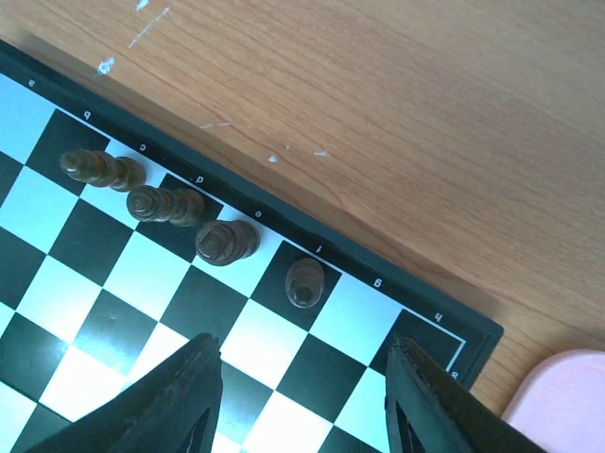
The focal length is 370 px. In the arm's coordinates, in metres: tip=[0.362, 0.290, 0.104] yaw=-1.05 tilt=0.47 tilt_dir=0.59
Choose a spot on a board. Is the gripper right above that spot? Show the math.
Board: at (106, 292)
Going straight down, the gripper lands at: (313, 302)
Error right in the image ≈ -0.097 m
Error up in the image ≈ 0.003 m
Image right, in the arm's axes = (cos(yaw), sin(yaw)) = (cos(-1.05), sin(-1.05)) = (0.498, -0.867)
Image up, in the arm's axes = (-sin(yaw), cos(yaw)) = (0.867, 0.498)
Move = error right · image right + error up · image up = -0.097 · (0.498, -0.867) + 0.003 · (0.867, 0.498) = (-0.046, 0.086) m
Goal = tip + move = (0.362, 0.290) + (-0.046, 0.086) = (0.316, 0.376) m
Length of the move = √((-0.046)² + 0.086²) = 0.098 m
Lined up (within 0.02 m)? 0.098 ≥ 0.02, so no
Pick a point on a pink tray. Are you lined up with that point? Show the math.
Pink tray: at (558, 406)
Going straight down, the gripper lands at: (313, 302)
Error right in the image ≈ 0.121 m
Error up in the image ≈ -0.053 m
Image right, in the arm's axes = (cos(yaw), sin(yaw)) = (cos(-1.05), sin(-1.05)) = (0.498, -0.867)
Image up, in the arm's axes = (-sin(yaw), cos(yaw)) = (0.867, 0.498)
Move = error right · image right + error up · image up = 0.121 · (0.498, -0.867) + (-0.053) · (0.867, 0.498) = (0.014, -0.131) m
Goal = tip + move = (0.362, 0.290) + (0.014, -0.131) = (0.376, 0.159) m
Length of the move = √(0.014² + (-0.131)²) = 0.132 m
Lined up (within 0.02 m)? 0.132 ≥ 0.02, so no
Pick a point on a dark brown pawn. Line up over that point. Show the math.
Dark brown pawn: at (97, 169)
Going straight down, the gripper lands at: (313, 302)
Error right in the image ≈ -0.080 m
Error up in the image ≈ 0.055 m
Image right, in the arm's axes = (cos(yaw), sin(yaw)) = (cos(-1.05), sin(-1.05)) = (0.498, -0.867)
Image up, in the arm's axes = (-sin(yaw), cos(yaw)) = (0.867, 0.498)
Move = error right · image right + error up · image up = -0.080 · (0.498, -0.867) + 0.055 · (0.867, 0.498) = (0.008, 0.097) m
Goal = tip + move = (0.362, 0.290) + (0.008, 0.097) = (0.370, 0.387) m
Length of the move = √(0.008² + 0.097²) = 0.097 m
Lined up before the move (within 0.02 m)? 0.097 ≥ 0.02, so no
